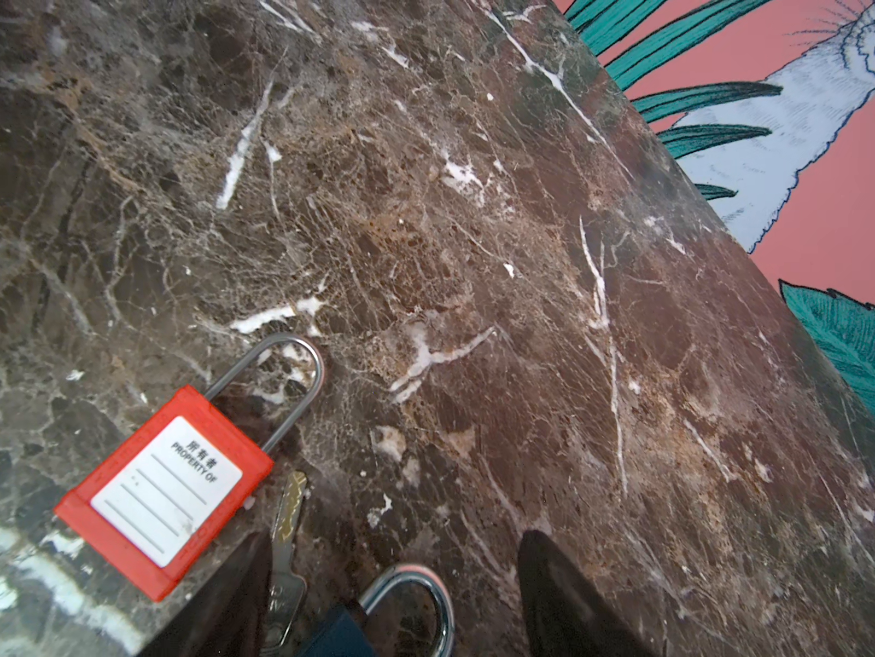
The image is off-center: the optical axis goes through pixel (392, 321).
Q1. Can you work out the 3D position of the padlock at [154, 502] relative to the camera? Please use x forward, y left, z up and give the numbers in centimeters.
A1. [10.8, 7.0, -4.5]

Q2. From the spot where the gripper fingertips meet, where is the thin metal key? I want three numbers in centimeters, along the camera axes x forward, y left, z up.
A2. [3.5, 3.5, -3.1]

